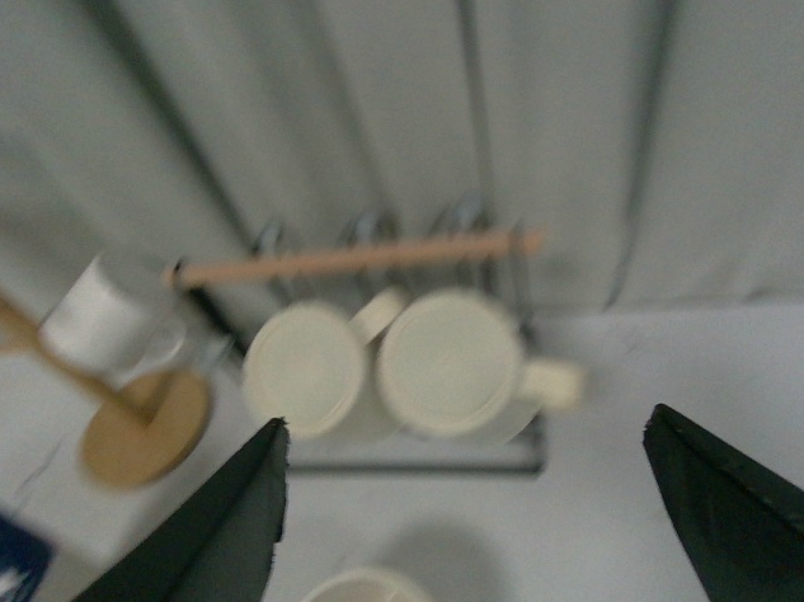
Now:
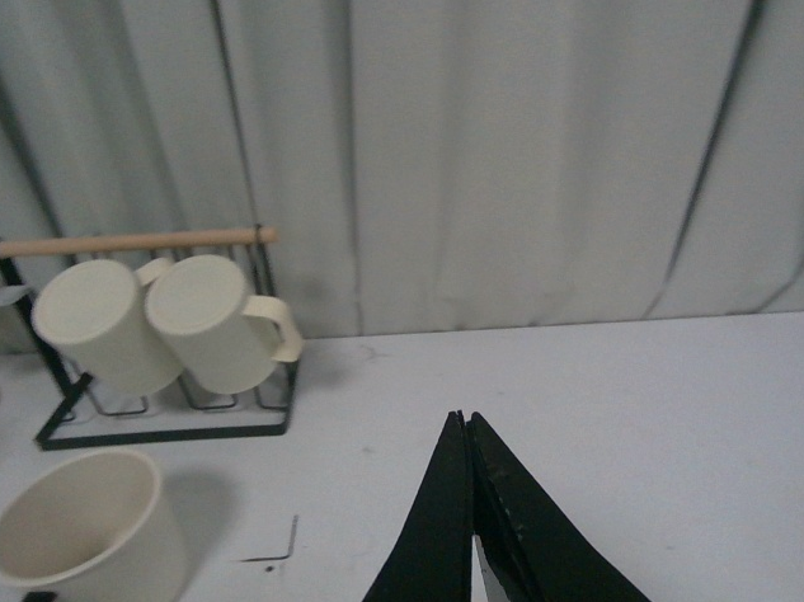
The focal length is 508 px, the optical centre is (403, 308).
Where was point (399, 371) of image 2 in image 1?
[679, 374]
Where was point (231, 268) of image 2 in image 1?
[492, 319]
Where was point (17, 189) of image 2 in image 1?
[183, 185]
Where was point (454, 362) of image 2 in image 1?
[762, 360]
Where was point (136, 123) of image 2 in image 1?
[320, 81]
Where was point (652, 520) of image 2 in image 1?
out of view
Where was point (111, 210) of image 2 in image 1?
[297, 201]
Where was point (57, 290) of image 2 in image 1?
[263, 354]
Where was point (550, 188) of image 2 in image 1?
out of view
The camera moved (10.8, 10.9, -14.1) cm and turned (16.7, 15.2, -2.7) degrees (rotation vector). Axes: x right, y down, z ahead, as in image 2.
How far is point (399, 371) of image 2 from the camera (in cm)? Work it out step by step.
Match in image 1: (679, 374)
Lens distortion: small
With the camera's turn undone = (679, 374) rotated by (-16.7, -15.2, 2.7) degrees = (531, 530)
Disparity in y = 530 - 371 = 159 px
Pixels from centre = 530 - 308 = 222 px
Depth = (focal length * move down - pixels from centre * move ahead) / disparity = (508 * 10.9 - 222 * (-14.1)) / 159 = (5537.2 - (-3130.2)) / 159 = 8667.4 / 159 = 54.5 cm
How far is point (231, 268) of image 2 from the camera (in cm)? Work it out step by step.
Match in image 1: (492, 319)
Lens distortion: small
With the camera's turn undone = (492, 319) rotated by (-16.7, -15.2, 2.7) degrees = (352, 474)
Disparity in y = 474 - 268 = 206 px
Pixels from centre = 474 - 308 = 166 px
Depth = (focal length * move down - pixels from centre * move ahead) / disparity = (508 * 10.9 - 166 * (-14.1)) / 206 = (5537.2 - (-2340.6)) / 206 = 7877.8 / 206 = 38.2 cm
